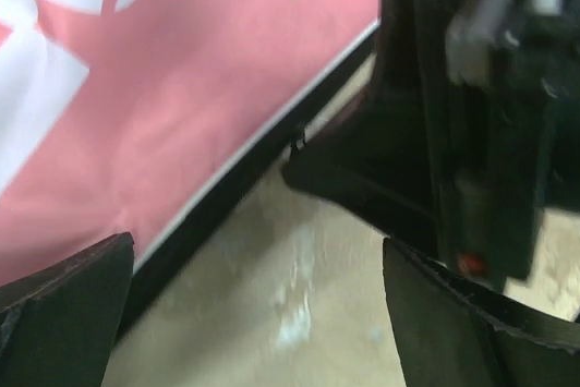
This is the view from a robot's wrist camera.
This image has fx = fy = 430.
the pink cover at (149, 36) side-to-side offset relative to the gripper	Left by 0.041 m.
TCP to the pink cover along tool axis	0.069 m.
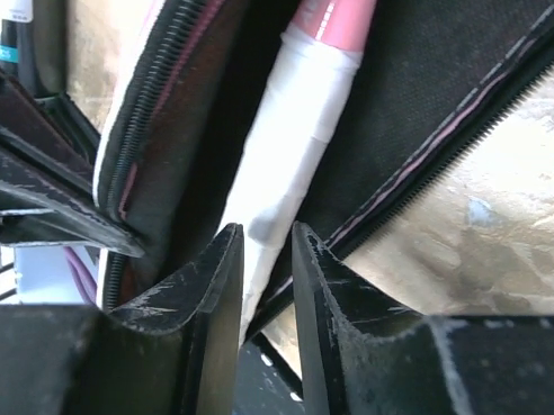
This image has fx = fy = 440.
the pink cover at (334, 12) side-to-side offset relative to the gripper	Right by 0.020 m.
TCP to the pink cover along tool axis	0.037 m.
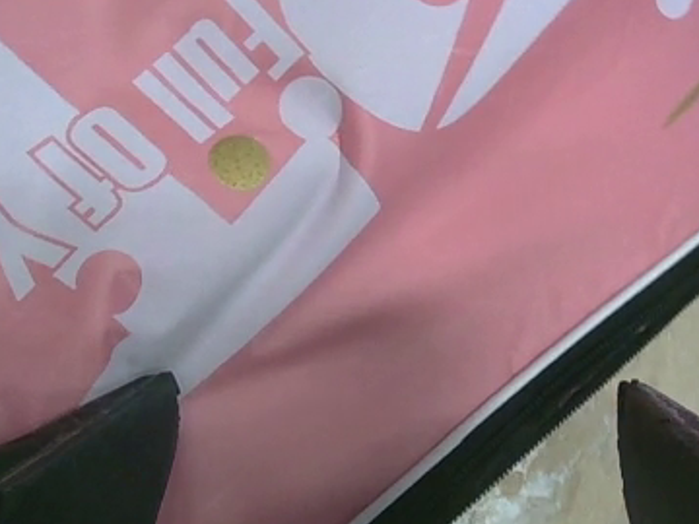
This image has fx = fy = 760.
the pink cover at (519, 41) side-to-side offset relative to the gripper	Right by 0.031 m.
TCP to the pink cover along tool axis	0.093 m.
